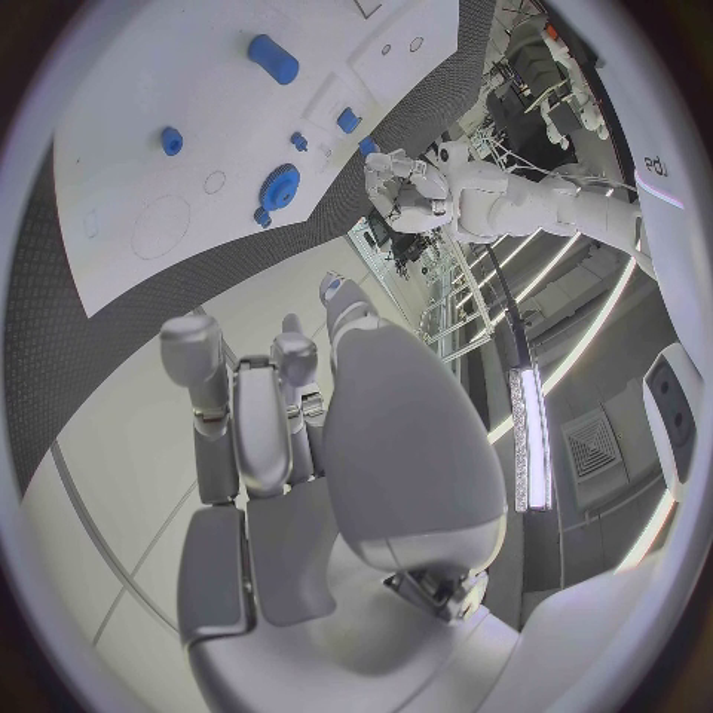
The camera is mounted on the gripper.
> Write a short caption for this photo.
A robotic hand hovers near a table where blue plastic parts rest on a white sheet.
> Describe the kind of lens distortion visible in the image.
Strong fisheye distortion with dark, rounded edges
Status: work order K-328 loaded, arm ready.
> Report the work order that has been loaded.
The loaded work order is K-328.
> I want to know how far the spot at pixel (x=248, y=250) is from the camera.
About 12.6 in.
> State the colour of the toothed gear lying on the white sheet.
Blue
